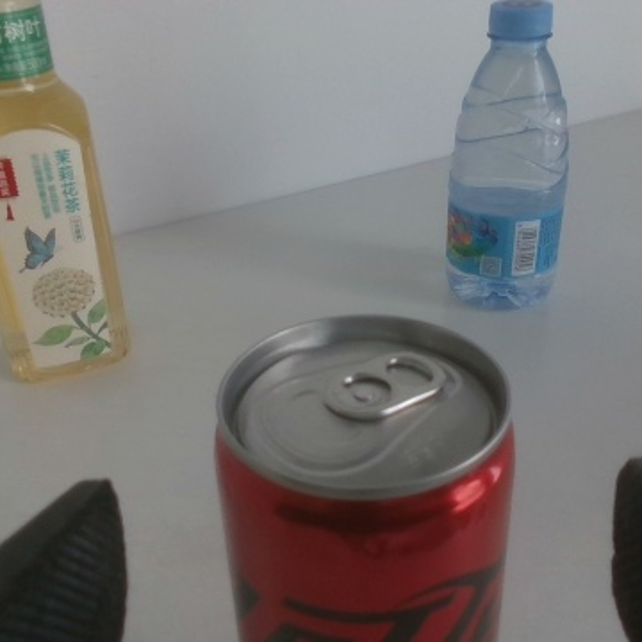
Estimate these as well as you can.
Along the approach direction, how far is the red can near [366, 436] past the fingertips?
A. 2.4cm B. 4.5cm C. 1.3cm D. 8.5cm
B. 4.5cm

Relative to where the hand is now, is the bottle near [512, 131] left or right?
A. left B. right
B. right

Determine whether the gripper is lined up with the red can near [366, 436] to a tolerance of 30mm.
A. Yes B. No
A. Yes

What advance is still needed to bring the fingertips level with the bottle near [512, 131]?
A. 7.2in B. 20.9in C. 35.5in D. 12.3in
D. 12.3in

